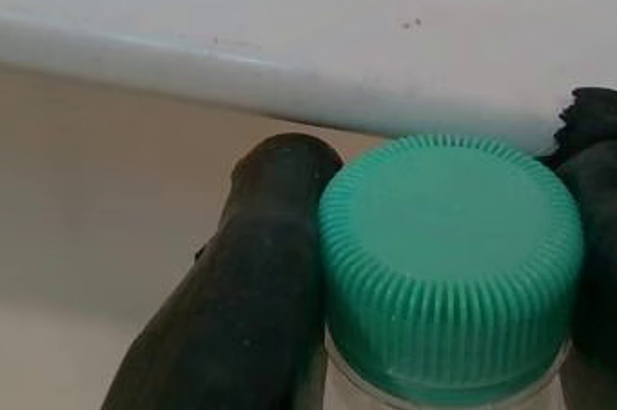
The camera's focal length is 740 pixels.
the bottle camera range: 0.074 metres.
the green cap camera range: 0.076 metres.
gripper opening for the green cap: 0.026 metres.
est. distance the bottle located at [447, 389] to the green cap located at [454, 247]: 0.014 metres.
